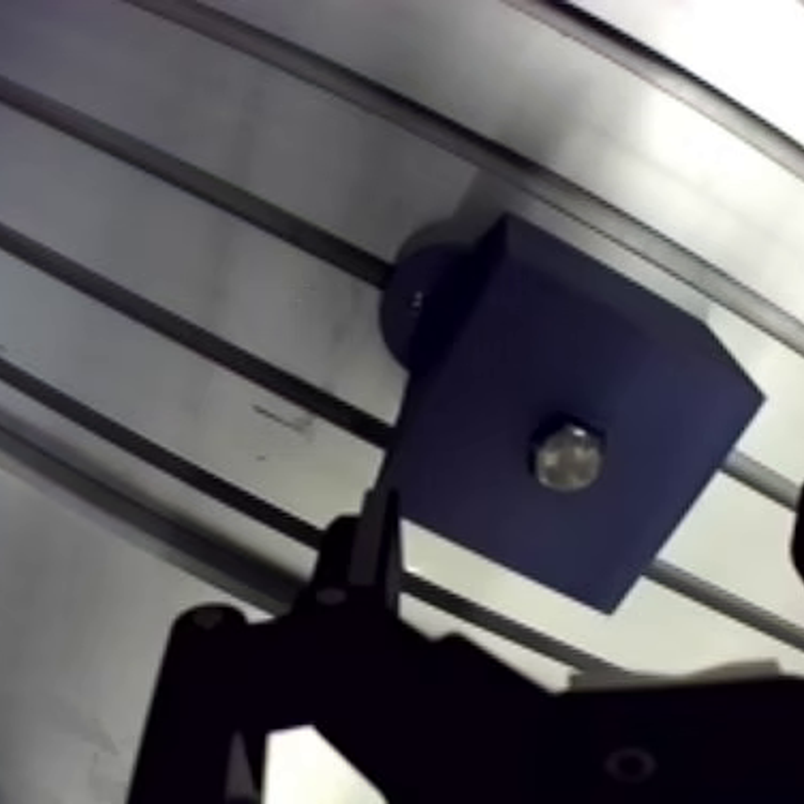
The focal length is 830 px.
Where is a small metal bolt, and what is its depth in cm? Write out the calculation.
Position in the image: (569, 450)
Endpoints: (533, 456), (601, 456)
Size in the image = 601 − 533 = 68 px
Real size ≈ 1.7 cm
Depth = focal length × real size / size in the image = 830 × 1.7 / 68 = 20.8 cm
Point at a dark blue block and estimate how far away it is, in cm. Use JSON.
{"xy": [550, 345], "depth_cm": 19.4}
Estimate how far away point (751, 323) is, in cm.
25.9
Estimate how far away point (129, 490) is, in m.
0.299
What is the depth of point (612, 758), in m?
0.081
